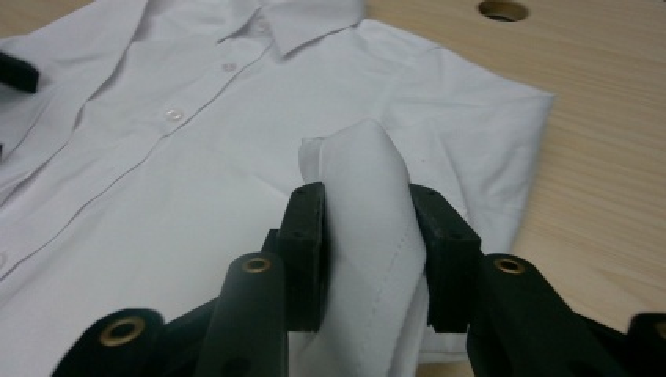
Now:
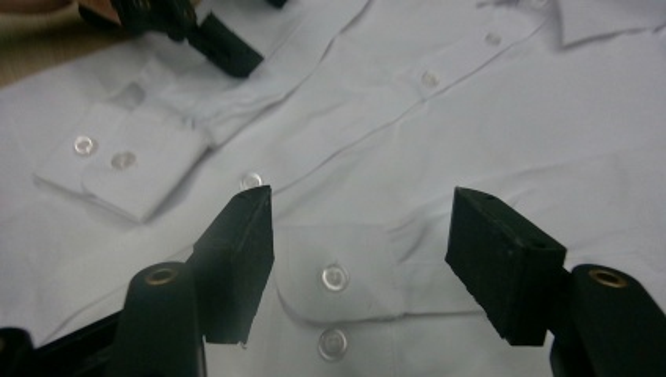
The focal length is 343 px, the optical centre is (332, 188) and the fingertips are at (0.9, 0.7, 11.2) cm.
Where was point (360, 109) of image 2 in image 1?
[110, 160]
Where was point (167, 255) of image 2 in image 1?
out of view
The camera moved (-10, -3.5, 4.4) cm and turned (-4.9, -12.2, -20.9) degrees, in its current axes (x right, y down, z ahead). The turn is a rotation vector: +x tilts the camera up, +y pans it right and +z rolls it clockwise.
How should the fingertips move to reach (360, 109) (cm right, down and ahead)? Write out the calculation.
Same point in image 1: (110, 160)
Lens distortion: small
Corrected for the turn = (110, 160) rotated by (4.9, 12.2, 20.9) degrees = (225, 76)
Disparity in x = 225 - 360 = -135 px
Pixels from centre = 225 - 332 = -107 px
Depth = (focal length * move right - pixels from centre * move ahead) / disparity = (343 * (-10) - (-107) * 4.4) / (-135) = (-3430 - (-470.8)) / (-135) = -2959.2 / (-135) = 21.9 cm
Right of the camera = (x - centre x) * depth / focal length = (360 - 332) * 21.9 / 343 = 1.8 cm
Down from the camera = (y - centre y) * depth / focal length = (109 - 188) * 21.9 / 343 = -5.0 cm
Offset = (right, down, depth) - fingertips = (1.8, -5.0, 21.9) - (0.9, 0.7, 11.2) = (0.9, -5.7, 10.7) cm
Between the fingers? no
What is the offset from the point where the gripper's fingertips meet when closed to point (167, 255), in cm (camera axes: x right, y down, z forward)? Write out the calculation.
Same point in image 1: out of view, so can't triangulate
Depth ~ 16.2 cm
Right of the camera = (x - centre x) * depth / focal length = (167 - 332) * 16.2 / 343 = -7.8 cm
Down from the camera = (y - centre y) * depth / focal length = (255 - 188) * 16.2 / 343 = 3.2 cm
Offset = (right, down, depth) - fingertips = (-7.8, 3.2, 16.2) - (0.9, 0.7, 11.2) = (-8.7, 2.5, 5.0) cm
Between the fingers? no
